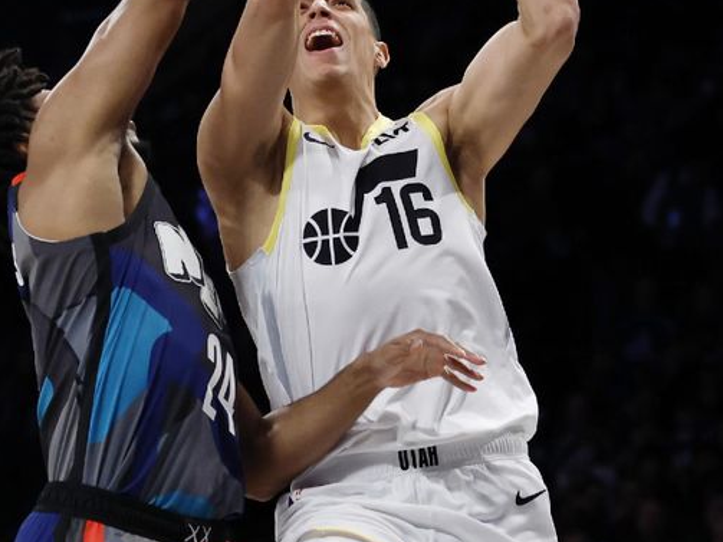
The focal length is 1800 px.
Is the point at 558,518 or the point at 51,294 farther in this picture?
the point at 558,518

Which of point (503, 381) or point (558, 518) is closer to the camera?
point (503, 381)

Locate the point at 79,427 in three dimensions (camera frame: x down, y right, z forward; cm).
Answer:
(35, -63, 402)

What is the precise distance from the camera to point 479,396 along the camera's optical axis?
4615mm

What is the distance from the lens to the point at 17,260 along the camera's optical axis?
413cm

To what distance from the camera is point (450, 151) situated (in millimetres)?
4830

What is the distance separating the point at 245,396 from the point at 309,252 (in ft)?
1.33

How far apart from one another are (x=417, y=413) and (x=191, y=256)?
2.38ft

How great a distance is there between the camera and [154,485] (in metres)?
4.02

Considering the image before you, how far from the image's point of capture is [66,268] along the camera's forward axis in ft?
13.3

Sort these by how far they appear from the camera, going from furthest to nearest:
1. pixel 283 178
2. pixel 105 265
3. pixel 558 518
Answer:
pixel 558 518 → pixel 283 178 → pixel 105 265

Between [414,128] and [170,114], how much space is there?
10.8 metres

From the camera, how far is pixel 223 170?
471 cm

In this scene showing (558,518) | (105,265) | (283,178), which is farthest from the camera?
(558,518)

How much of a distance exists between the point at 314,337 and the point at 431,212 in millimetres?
446

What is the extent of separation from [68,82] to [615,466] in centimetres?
741

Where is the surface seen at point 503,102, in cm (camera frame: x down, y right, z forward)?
(-44, 38, 478)

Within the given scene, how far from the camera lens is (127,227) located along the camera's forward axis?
412 cm

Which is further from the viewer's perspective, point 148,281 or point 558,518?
point 558,518

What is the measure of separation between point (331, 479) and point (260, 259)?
60 centimetres

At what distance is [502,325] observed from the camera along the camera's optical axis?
15.5 feet

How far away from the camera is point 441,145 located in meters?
4.79

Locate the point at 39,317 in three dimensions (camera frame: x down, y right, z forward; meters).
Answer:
(0.11, -0.74, 4.12)
